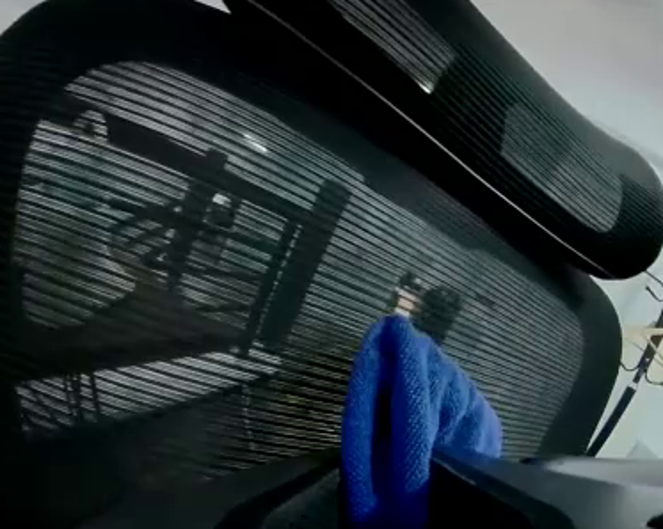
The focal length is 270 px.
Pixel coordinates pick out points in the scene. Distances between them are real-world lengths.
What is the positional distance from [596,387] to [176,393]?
1.144 ft

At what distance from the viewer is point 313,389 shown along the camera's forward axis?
4.84 inches

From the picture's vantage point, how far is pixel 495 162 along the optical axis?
144 millimetres

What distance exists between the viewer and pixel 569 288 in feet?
0.57

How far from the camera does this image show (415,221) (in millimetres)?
140

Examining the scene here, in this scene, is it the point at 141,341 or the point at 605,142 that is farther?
the point at 605,142

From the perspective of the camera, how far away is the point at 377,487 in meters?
0.07

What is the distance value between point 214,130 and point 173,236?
1.85 inches

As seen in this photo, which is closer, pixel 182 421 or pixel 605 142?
pixel 182 421

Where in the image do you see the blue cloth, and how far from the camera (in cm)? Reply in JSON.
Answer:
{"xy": [400, 439], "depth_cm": 6.8}

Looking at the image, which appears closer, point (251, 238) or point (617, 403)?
point (251, 238)

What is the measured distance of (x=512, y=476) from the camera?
0.05 meters

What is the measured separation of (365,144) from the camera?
0.433ft

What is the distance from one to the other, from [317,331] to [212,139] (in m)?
0.10

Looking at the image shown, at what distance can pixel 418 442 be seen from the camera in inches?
2.62

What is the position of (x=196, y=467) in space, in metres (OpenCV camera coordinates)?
(-0.075, 0.098, 0.110)

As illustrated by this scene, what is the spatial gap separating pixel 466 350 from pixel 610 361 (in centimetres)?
21.0

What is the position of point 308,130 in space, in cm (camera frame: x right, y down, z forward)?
(-1.2, -6.2, 12.4)
